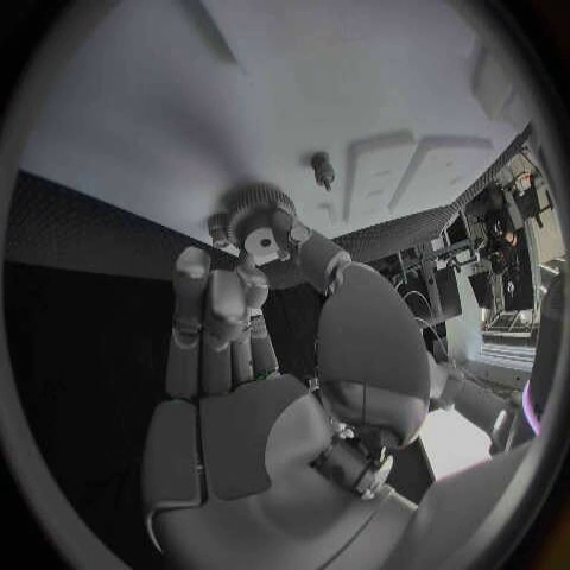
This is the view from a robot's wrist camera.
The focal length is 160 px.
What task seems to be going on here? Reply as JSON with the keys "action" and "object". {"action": "handling with a robot hand", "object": "gear"}
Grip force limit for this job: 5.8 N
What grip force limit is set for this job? 5.8 N
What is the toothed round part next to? It is next to the robot hand's fingertips.
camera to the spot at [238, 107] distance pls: about 2 inches
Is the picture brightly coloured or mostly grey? Mostly grey
